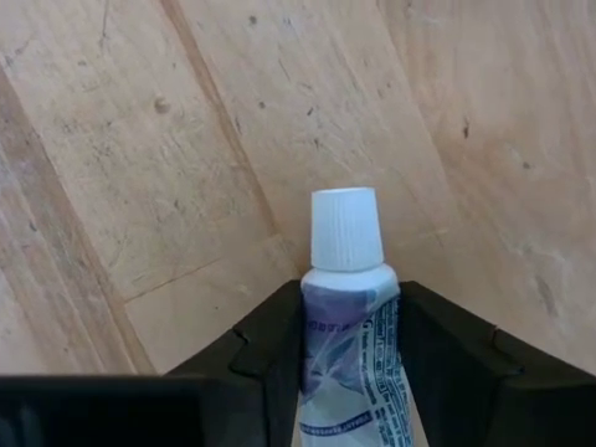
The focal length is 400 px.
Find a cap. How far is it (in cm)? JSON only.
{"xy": [347, 231], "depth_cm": 8.9}
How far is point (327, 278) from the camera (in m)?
0.09
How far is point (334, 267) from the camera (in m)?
0.09
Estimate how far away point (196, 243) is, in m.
0.10
